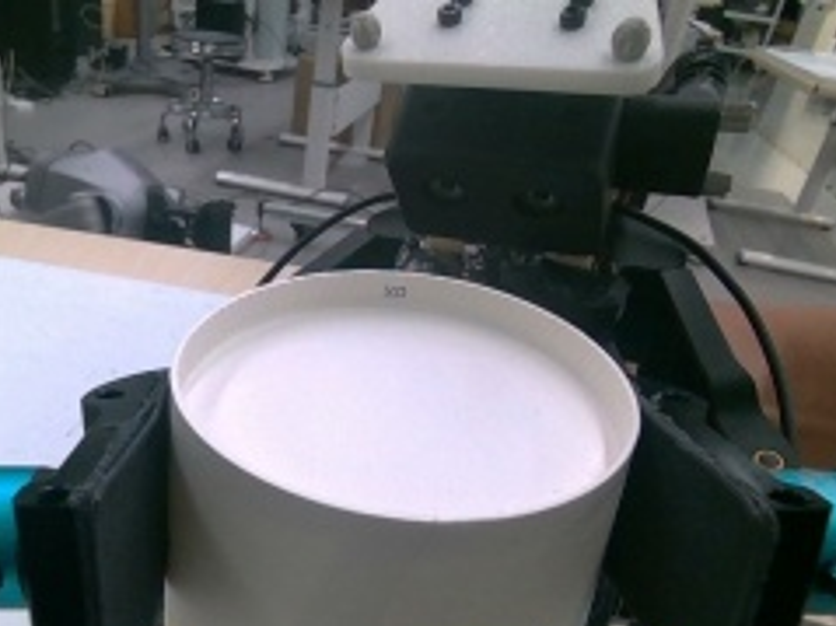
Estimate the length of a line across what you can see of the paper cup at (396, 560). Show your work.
True size: about 4.9 cm
Edge pixels: (172, 551), (595, 569)
Size in pixels = sqrt((595 - 172)^2 + (569 - 551)^2) = 423 px
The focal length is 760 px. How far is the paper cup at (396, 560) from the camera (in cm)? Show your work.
Distance = focal length * true size / size in pixels = 760 * 4.9 / 423 = 8.8 cm
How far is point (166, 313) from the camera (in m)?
0.49
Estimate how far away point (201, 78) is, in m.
3.53
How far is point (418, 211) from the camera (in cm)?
15.9
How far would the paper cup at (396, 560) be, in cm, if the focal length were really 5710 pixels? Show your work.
Distance = focal length * true size / size in pixels = 5710 * 4.9 / 423 = 66.1 cm
